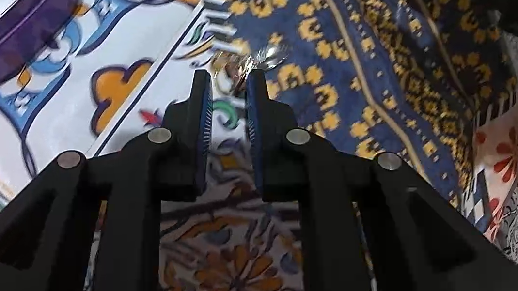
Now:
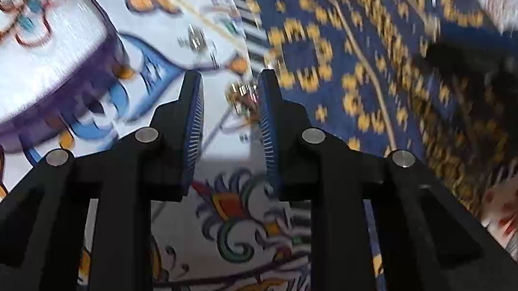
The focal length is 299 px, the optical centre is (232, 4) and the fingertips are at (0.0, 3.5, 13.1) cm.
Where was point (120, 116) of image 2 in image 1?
[74, 50]
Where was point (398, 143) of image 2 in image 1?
[366, 73]
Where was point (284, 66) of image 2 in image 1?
out of view
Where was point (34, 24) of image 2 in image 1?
out of view
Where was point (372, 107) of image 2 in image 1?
[332, 35]
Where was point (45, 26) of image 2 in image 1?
out of view
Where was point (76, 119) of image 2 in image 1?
[34, 55]
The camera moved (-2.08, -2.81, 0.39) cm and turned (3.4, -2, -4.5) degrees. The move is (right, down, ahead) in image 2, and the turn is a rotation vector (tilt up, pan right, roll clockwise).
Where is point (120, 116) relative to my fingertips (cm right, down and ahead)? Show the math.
Match in image 1: (74, 50)
Lens distortion: too large to triangulate
Depth by eye: about 12.2 cm
Right of the camera: about -5.1 cm
Down from the camera: about 5.1 cm
Offset = (right, down, depth) - fingertips = (-5.1, 5.1, 12.2) - (0.0, 3.5, 13.1) = (-5.1, 1.6, -0.9) cm
Would the fingertips close on that exact spot? no
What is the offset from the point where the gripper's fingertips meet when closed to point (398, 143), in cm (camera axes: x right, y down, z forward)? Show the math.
Match in image 1: (366, 73)
Lens distortion: too large to triangulate
Depth by eye: about 13.8 cm
Right of the camera: about 9.5 cm
Down from the camera: about 7.9 cm
Offset = (right, down, depth) - fingertips = (9.5, 7.9, 13.8) - (0.0, 3.5, 13.1) = (9.5, 4.4, 0.7) cm
Would the fingertips close on that exact spot? no
